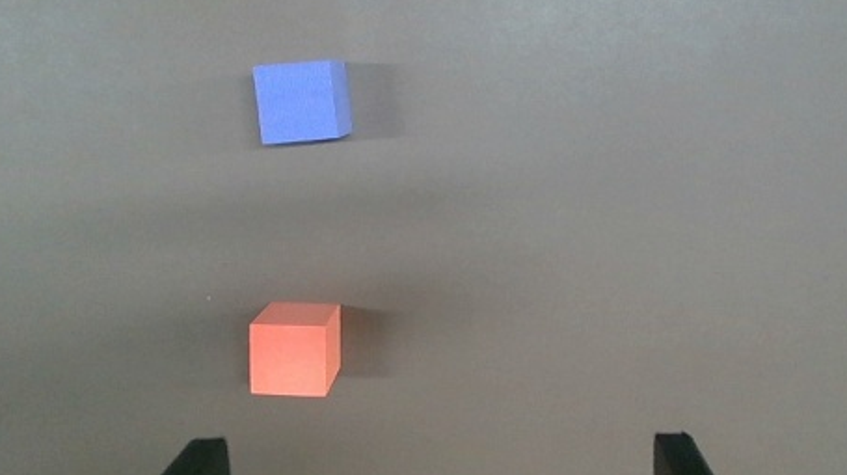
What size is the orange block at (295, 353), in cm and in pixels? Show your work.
Real span ≈ 7.6 cm
Endpoints: (295, 304), (295, 395)
Span in pixels = 395 − 304 = 91 px
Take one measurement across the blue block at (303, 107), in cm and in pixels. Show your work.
Real span ≈ 5.8 cm
Endpoints: (299, 64), (306, 140)
Span in pixels = √((306 − 299)² + (140 − 64)²) = 76 px
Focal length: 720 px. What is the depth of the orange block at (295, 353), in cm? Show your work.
Distance from the camera = focal length × real span ÷ span in pixels = 720 × 7.6 ÷ 91 = 60.1 cm
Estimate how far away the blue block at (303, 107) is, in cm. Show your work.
Distance from the camera = focal length × real span ÷ span in pixels = 720 × 5.8 ÷ 76 = 54.9 cm
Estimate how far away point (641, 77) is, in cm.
60.5
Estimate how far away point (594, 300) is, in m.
0.636
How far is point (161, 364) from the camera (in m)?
0.646
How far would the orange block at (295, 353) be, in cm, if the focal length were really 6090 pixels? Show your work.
Distance from the camera = focal length × real span ÷ span in pixels = 6090 × 7.6 ÷ 91 = 508.6 cm
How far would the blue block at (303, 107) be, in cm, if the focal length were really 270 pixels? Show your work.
Distance from the camera = focal length × real span ÷ span in pixels = 270 × 5.8 ÷ 76 = 20.6 cm
